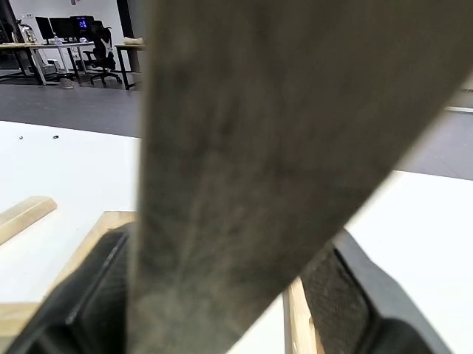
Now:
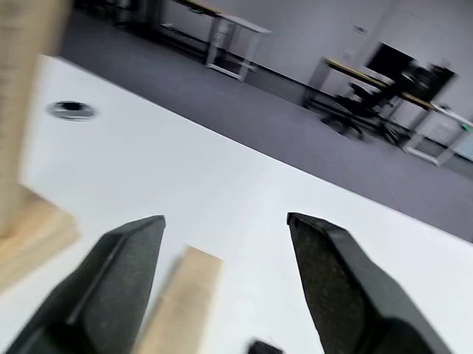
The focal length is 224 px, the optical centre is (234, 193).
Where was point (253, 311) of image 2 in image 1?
hidden
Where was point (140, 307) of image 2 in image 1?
on the gripper
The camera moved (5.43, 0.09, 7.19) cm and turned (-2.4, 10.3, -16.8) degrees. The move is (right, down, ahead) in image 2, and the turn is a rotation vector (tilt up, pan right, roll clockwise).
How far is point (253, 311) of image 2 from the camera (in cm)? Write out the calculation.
Same point in image 1: hidden, so can't triangulate
Depth by eye ≈ 17.4 cm
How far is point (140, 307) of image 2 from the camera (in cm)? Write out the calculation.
Same point in image 1: it moves with the camera, so can't triangulate
Depth by eye ≈ 7.5 cm
